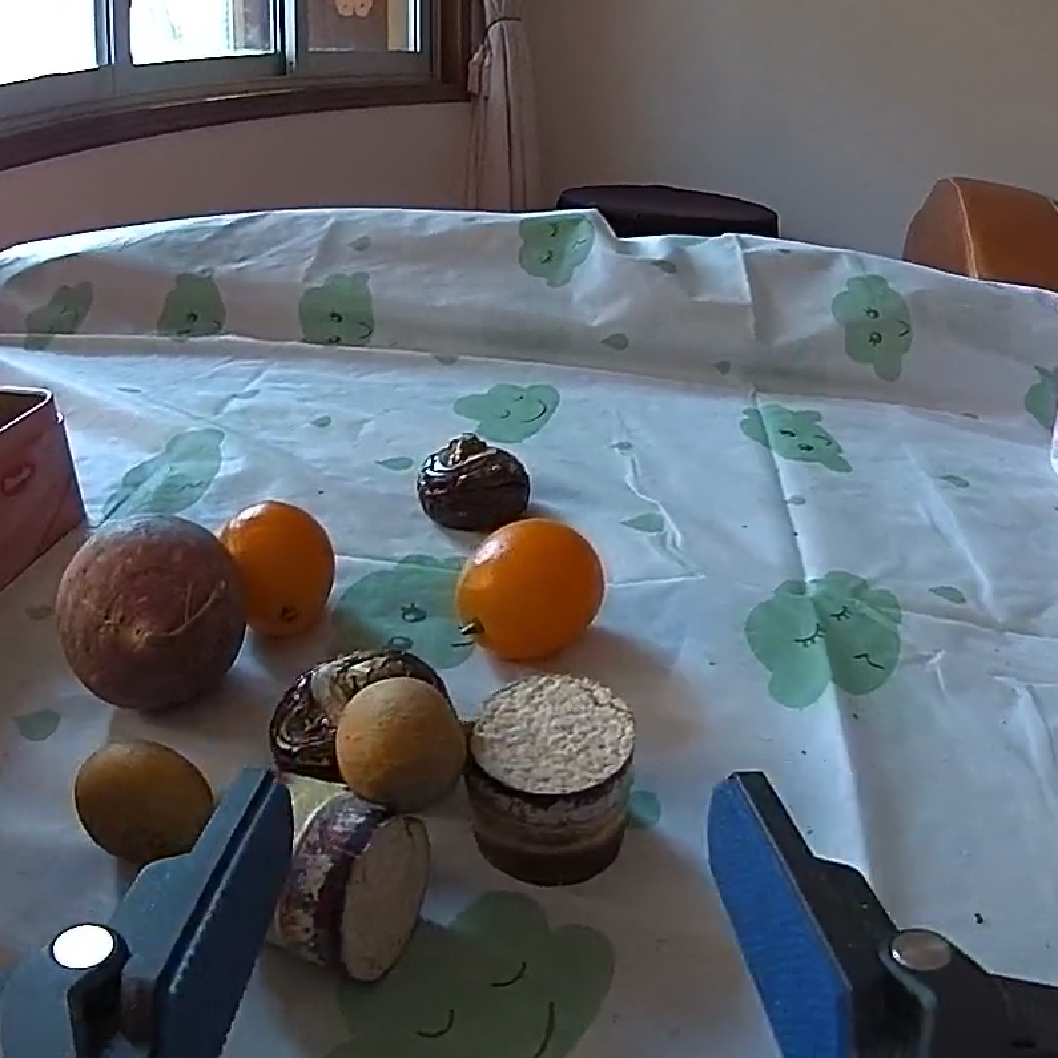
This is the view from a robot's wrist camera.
I need the width of the small tan fruit at pixel (401,733). Use centimetres.
The real-world width of the small tan fruit at pixel (401,733) is close to 2.3 centimeters.
Looking at this photo, what's the depth of the small tan fruit at pixel (401,733)? Use centimetres.
In camera coordinates, the small tan fruit at pixel (401,733) has a depth of 13.9 centimeters.
In this image, is the orange at pixel (534,583) narrower than 7 centimeters? (yes/no)
yes
